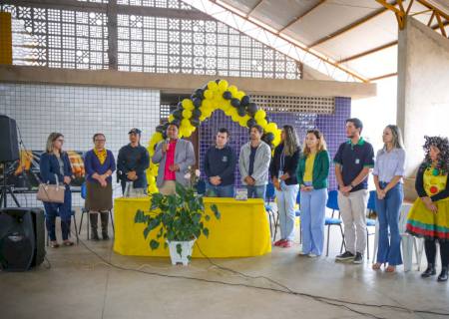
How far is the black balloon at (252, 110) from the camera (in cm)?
660.2
